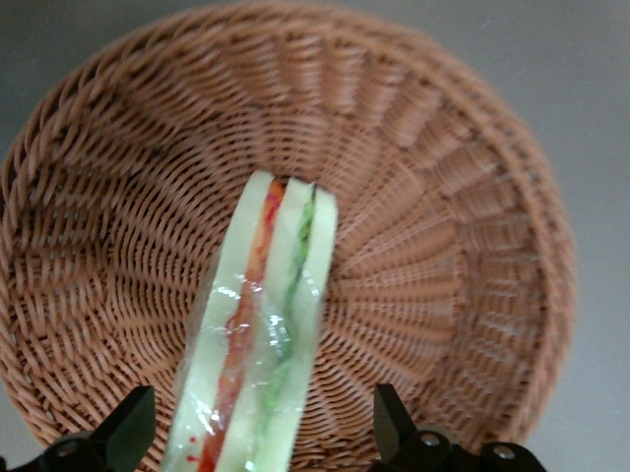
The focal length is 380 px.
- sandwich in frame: Y
